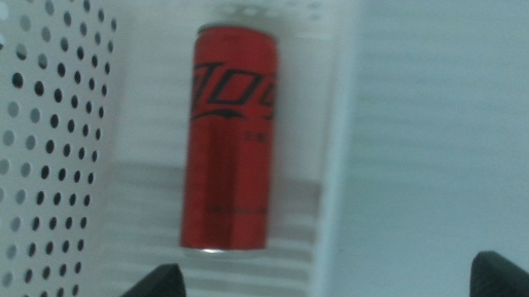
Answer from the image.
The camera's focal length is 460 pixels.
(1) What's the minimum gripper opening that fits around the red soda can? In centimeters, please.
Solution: 5 centimeters
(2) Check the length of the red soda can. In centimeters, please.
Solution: 14 centimeters
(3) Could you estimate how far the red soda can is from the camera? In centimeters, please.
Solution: 28 centimeters
